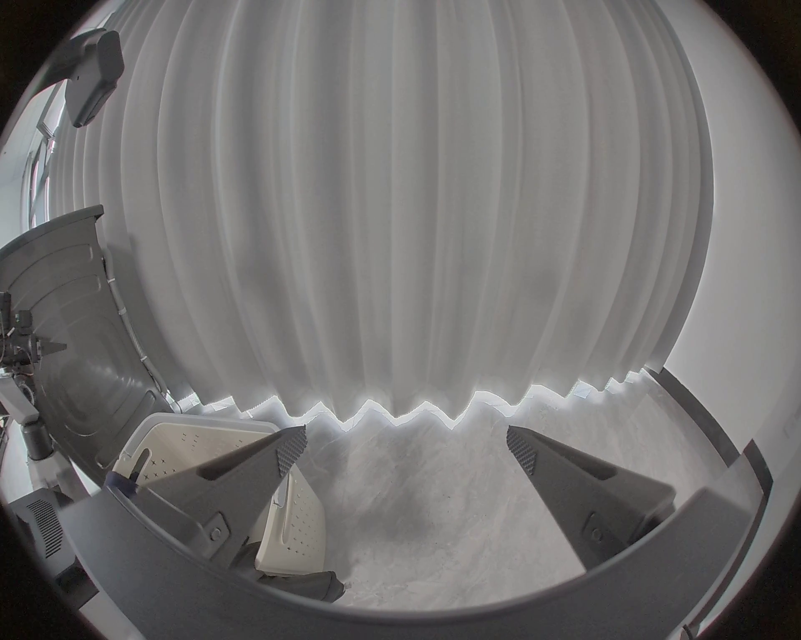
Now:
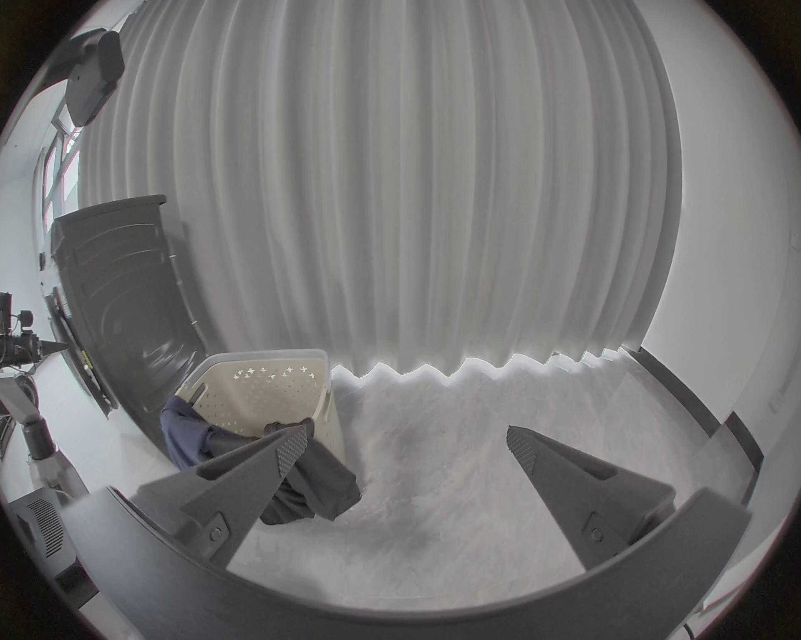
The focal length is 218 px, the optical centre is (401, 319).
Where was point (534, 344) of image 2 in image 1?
[555, 374]
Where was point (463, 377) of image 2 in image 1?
[471, 417]
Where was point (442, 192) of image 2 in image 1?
[453, 182]
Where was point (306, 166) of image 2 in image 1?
[260, 150]
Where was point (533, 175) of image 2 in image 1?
[574, 164]
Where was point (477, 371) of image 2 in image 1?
[488, 408]
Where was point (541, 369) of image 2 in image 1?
[562, 403]
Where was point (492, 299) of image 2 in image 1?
[513, 327]
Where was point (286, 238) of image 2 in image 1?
[234, 251]
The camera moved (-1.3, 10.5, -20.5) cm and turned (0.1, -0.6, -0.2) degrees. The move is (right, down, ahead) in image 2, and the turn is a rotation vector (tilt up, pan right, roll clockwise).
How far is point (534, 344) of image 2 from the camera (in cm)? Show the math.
In image 1: (555, 374)
Lens distortion: too large to triangulate
Depth ≈ 92.6 cm
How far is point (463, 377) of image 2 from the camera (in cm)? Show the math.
In image 1: (471, 417)
Lens distortion: too large to triangulate
Depth ≈ 93.6 cm
